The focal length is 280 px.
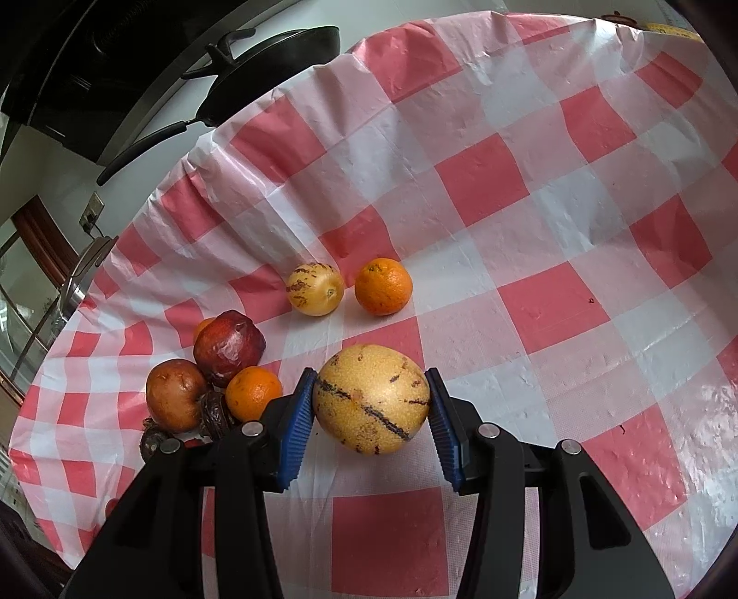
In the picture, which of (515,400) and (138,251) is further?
(138,251)

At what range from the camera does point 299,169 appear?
18.1 cm

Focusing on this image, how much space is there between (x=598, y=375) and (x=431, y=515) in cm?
10.2

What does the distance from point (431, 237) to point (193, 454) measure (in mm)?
197

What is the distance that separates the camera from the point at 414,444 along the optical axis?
0.414 ft

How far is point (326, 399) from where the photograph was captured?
96 millimetres

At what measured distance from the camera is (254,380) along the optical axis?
167mm

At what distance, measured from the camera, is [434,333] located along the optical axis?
171 millimetres

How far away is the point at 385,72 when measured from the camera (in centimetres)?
13.6

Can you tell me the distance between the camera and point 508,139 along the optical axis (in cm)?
15.6

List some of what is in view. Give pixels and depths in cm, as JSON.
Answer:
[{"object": "streaked yellow melon", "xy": [371, 399], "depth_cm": 9.1}, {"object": "smaller melon", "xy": [316, 289], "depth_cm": 20.9}]

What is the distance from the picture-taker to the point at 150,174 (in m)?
0.673

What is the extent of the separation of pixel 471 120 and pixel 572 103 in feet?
0.274

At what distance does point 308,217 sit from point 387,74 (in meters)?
0.125

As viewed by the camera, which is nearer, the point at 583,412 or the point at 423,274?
the point at 583,412

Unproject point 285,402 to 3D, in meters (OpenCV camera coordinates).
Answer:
(-0.030, 0.034, 0.093)

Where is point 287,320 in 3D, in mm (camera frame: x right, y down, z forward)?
(-77, 13, 254)

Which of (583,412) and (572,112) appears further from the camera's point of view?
(572,112)
